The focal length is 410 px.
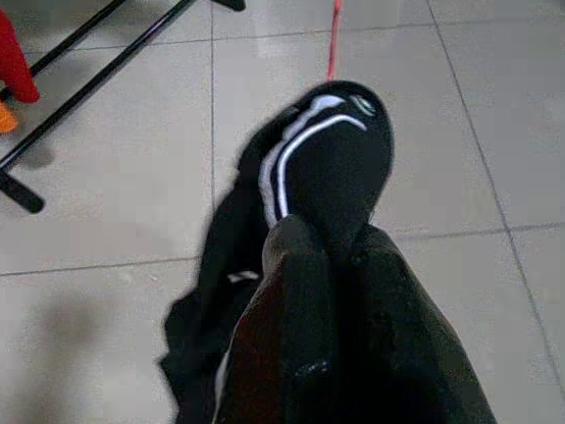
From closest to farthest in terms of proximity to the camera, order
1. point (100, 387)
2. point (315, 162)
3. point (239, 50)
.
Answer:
point (315, 162) < point (100, 387) < point (239, 50)

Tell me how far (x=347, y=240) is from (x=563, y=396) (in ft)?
2.728

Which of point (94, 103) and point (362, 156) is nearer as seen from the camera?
point (362, 156)

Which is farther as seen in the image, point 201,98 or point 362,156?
point 201,98

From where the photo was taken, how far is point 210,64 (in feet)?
3.290

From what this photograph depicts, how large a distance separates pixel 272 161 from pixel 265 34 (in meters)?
1.009

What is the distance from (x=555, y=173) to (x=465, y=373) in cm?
97.3

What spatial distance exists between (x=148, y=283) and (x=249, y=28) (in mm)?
670

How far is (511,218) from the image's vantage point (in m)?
0.818

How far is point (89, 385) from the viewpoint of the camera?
725 mm

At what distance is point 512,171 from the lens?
853mm

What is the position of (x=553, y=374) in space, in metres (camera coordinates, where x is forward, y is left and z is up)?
(0.712, -0.476, -0.286)

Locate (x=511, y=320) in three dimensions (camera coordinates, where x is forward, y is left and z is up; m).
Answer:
(0.748, -0.423, -0.201)

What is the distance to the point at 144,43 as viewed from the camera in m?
1.020

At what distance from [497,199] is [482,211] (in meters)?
0.044

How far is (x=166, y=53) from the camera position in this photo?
1021mm

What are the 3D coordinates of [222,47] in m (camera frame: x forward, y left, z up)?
(1.002, 0.145, 0.402)

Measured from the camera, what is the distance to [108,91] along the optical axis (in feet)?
3.178

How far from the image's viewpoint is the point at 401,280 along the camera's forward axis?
0.220 feet

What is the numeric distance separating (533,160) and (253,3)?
0.791 meters

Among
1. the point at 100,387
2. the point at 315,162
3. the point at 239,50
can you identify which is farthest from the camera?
the point at 239,50

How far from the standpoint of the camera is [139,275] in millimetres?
794

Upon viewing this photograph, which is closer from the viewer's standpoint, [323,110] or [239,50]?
[323,110]
